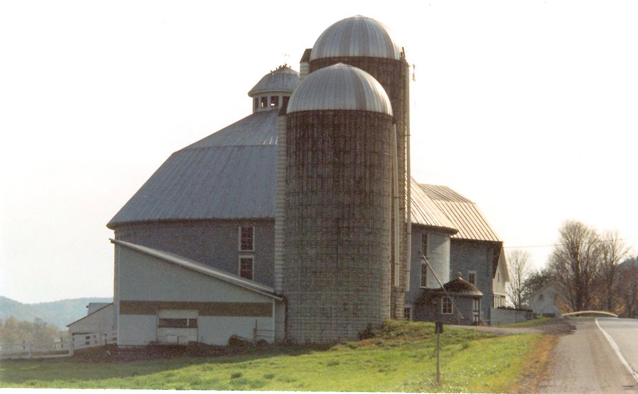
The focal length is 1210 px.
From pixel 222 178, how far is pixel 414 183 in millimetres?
10595

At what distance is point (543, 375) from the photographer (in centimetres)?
3388

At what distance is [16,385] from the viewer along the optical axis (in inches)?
1521

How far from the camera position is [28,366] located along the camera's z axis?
46156 millimetres

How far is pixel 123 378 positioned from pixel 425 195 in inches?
1260

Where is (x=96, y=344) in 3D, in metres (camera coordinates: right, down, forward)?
(-9.62, 6.38, 52.34)

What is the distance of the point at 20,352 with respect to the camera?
1956 inches

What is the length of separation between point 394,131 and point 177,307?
12189 mm

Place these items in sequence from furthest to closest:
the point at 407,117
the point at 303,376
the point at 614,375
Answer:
the point at 407,117 → the point at 303,376 → the point at 614,375

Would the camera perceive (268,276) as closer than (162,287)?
No

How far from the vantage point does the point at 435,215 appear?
217ft

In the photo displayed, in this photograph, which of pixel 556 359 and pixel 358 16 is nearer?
pixel 556 359

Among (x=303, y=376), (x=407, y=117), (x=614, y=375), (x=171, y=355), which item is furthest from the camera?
(x=407, y=117)

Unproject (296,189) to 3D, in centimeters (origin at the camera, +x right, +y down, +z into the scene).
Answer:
(-93, -31, 5088)

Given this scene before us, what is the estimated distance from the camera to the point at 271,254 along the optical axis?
5997 centimetres

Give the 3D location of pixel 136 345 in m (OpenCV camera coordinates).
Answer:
(-7.60, 6.21, 50.53)

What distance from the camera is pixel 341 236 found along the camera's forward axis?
49750 mm

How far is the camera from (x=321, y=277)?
1960 inches

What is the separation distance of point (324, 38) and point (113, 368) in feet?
66.1

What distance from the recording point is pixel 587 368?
34656mm

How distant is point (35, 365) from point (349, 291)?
12814 mm

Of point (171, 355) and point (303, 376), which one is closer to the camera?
point (303, 376)

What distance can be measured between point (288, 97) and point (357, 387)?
122 ft
